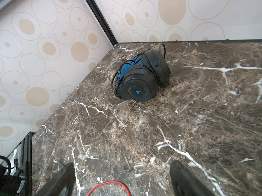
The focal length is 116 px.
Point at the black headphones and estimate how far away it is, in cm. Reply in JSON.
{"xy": [141, 79], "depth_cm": 28.7}
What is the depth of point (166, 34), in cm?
48.7
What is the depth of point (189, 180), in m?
0.071
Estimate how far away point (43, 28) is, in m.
0.565
